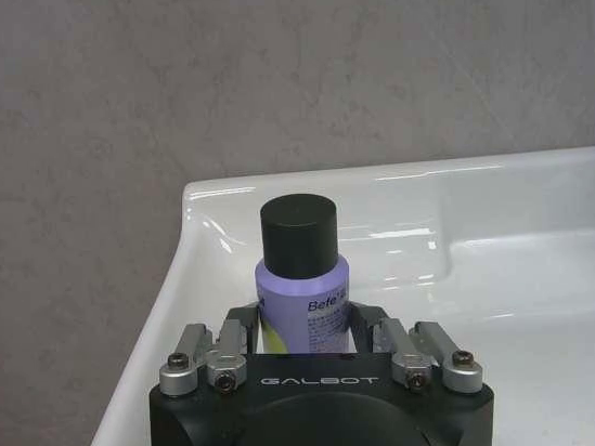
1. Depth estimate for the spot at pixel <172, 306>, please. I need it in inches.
10.4 in, roughly.
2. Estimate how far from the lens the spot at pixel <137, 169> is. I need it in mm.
370 mm from the camera.
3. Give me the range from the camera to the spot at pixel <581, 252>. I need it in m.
I'd say 0.352 m.
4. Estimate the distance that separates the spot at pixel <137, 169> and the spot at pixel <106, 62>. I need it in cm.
Around 9.0 cm, point to point.
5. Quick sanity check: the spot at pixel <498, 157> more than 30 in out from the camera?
nope
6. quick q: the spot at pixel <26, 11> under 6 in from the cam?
nope
